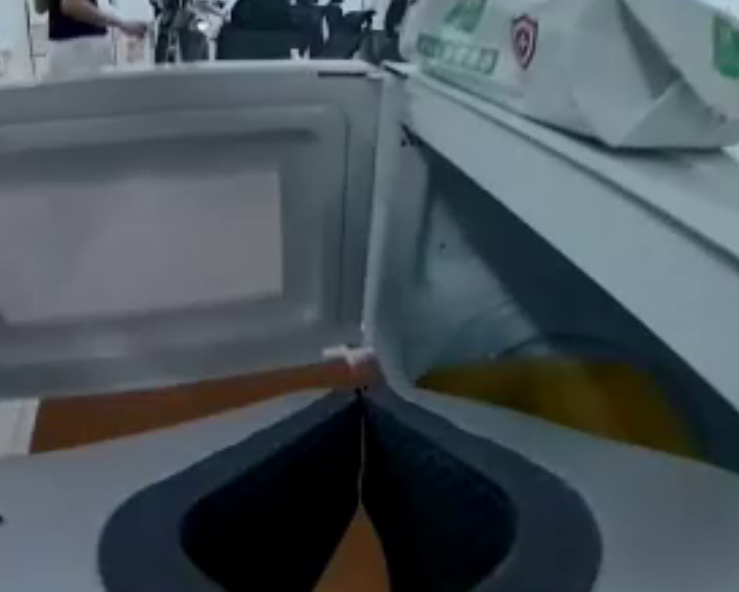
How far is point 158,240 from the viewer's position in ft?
0.839

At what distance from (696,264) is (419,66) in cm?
17.9

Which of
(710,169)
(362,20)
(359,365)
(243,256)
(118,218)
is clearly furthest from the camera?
(362,20)

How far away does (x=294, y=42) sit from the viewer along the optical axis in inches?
62.52

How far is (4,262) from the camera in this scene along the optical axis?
222mm

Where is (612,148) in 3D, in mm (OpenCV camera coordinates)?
(79, -44, 115)

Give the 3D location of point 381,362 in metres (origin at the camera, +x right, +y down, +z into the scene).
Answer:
(0.011, 0.059, 0.369)

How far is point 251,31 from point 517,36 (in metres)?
1.945

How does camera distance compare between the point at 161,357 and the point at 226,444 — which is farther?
the point at 161,357

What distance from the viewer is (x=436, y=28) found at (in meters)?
0.179

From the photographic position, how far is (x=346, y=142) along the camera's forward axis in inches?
9.92

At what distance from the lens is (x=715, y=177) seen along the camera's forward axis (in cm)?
10.0

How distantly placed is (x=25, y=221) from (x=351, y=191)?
0.714 feet

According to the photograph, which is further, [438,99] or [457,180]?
[457,180]

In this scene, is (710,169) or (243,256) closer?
(710,169)

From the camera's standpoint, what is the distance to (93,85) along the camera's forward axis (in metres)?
0.178

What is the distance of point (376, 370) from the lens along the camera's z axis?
0.370 m

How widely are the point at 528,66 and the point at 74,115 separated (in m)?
0.233

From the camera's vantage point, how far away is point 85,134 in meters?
0.193

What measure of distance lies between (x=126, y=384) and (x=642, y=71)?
377mm

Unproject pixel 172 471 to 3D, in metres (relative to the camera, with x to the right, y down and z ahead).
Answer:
(-0.035, 0.034, 0.073)

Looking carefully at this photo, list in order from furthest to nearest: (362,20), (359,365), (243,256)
(362,20)
(359,365)
(243,256)

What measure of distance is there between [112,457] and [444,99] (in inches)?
7.38
